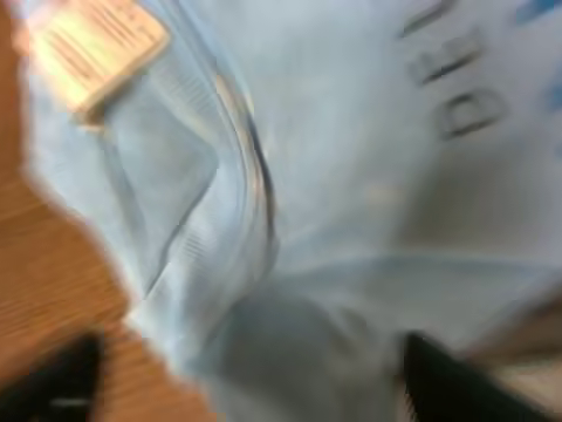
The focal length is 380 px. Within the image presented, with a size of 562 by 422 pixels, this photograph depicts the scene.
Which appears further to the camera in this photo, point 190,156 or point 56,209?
point 56,209

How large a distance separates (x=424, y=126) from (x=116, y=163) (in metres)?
0.093

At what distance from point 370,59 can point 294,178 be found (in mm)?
43

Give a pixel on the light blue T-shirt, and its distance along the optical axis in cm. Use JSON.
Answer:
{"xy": [349, 211], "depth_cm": 13.2}

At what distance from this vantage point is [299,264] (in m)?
0.142

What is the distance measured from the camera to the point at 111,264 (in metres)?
0.274

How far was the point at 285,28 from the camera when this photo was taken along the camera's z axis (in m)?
0.104

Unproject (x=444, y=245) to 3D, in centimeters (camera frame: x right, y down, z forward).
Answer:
(5.4, 1.1, 13.0)

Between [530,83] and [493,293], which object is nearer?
[530,83]

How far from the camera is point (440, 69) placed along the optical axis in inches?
4.11

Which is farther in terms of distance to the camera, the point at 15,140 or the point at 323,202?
the point at 15,140

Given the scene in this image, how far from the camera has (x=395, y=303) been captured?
14.2 centimetres

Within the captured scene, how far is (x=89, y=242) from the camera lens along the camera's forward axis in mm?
276

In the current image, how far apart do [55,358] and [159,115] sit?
72 millimetres

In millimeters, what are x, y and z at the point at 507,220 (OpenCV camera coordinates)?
(69, 3, 121)

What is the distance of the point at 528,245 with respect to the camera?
123 mm

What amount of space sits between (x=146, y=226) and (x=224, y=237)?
26mm

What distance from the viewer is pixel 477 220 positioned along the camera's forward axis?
0.404ft
